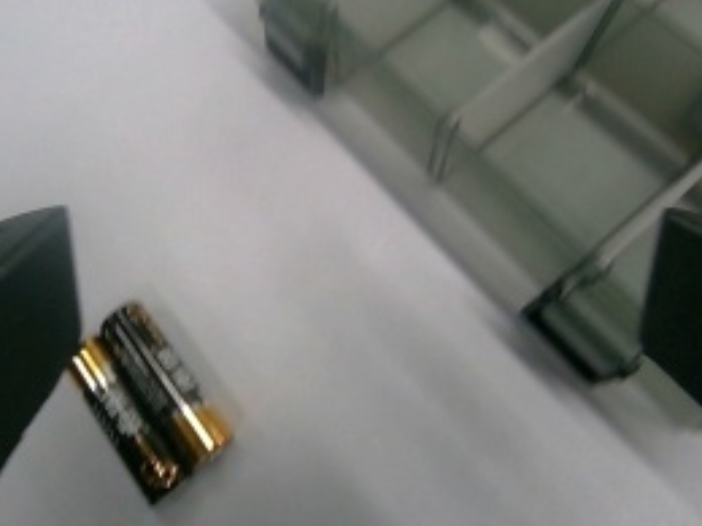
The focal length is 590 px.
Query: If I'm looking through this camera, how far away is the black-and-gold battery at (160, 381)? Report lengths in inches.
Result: 6.3
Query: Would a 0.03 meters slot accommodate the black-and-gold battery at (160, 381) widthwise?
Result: Yes
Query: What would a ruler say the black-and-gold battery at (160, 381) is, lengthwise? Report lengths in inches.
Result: 1.9
